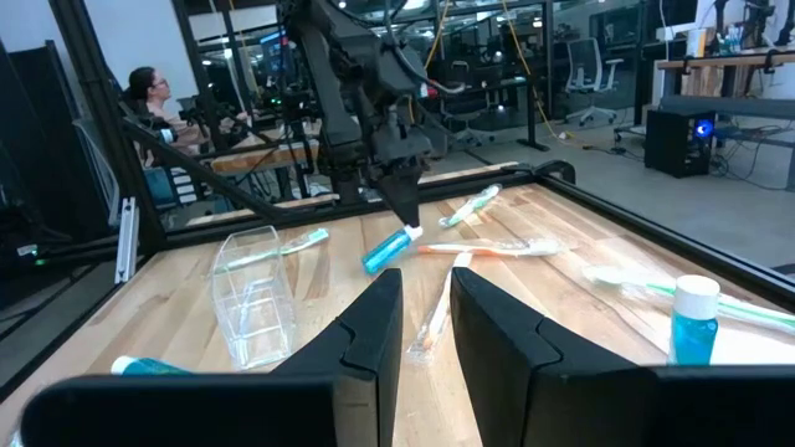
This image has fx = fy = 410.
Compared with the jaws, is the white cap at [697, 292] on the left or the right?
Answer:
Should be right.
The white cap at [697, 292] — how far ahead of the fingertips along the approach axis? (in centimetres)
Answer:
Roughly 11.7 centimetres ahead of the tips.
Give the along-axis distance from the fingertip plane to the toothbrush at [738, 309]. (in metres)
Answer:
I'd say 0.205 metres.
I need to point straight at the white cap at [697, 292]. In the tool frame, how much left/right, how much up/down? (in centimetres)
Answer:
The in-plane displacement from the gripper axis to the white cap at [697, 292] amounts to 17.1 centimetres right and 6.9 centimetres down.
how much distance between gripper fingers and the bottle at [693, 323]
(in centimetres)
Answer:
That's about 22.5 centimetres.
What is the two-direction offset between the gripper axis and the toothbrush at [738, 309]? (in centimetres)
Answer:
It's 28.6 centimetres right and 13.8 centimetres down in the gripper's frame.
